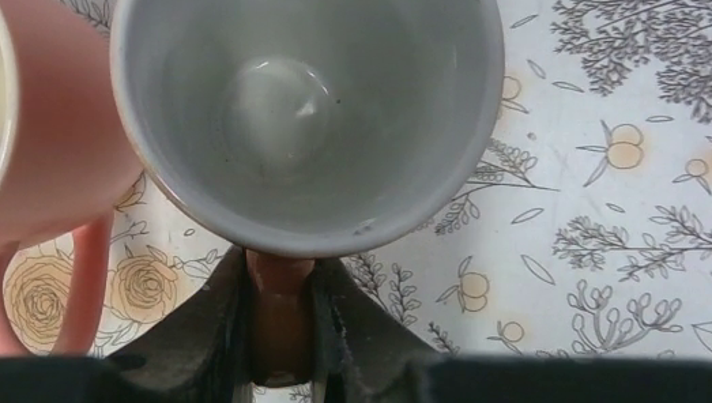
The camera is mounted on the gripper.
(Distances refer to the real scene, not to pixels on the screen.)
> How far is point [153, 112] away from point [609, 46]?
Around 162 mm, point to point.
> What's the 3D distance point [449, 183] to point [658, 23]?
It comes to 143 mm.
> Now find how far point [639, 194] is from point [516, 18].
Roughly 71 mm.
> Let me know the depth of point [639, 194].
The camera is 206 mm from point [639, 194].
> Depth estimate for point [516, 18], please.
206 mm or so.
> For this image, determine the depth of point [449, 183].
Estimated at 102 mm.
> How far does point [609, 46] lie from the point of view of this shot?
205 mm from the camera.
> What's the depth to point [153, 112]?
Somewhere near 104 mm.
